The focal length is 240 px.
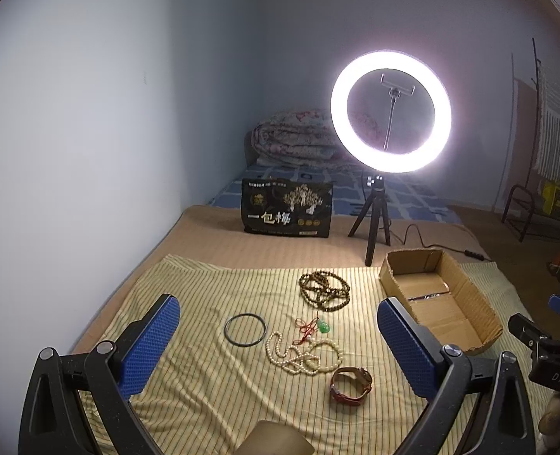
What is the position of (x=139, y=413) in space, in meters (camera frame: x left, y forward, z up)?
(0.196, 0.214, -0.261)

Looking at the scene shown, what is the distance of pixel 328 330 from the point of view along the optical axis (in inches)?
14.61

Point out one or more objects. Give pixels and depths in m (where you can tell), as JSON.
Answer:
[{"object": "striped cloth", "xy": [198, 373], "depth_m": 0.295}, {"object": "black bangle", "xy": [245, 330]}, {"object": "brown bead necklace", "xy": [324, 289]}, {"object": "brown leather watch", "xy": [351, 384], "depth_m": 0.279}, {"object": "black snack bag", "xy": [287, 208], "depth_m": 0.615}, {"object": "small tripod", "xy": [377, 201], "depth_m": 0.518}]

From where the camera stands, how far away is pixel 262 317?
39.8cm

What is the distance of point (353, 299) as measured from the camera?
435 millimetres

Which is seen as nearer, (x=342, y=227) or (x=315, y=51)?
(x=342, y=227)

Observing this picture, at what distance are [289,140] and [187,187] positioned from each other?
0.686 meters

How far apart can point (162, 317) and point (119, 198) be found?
48.6 cm

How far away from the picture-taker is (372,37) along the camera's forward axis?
1.158 metres

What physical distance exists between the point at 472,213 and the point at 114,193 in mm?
2348

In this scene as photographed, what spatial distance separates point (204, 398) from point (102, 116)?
1.765 ft

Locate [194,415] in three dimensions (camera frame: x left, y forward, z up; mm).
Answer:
(114, 233, -254)

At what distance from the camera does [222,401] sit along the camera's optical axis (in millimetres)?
260

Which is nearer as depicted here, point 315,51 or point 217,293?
point 217,293

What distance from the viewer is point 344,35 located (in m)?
1.171

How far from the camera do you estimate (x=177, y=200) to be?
2.258 feet

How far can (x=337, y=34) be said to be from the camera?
1.174 meters

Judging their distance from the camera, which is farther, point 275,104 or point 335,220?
point 275,104
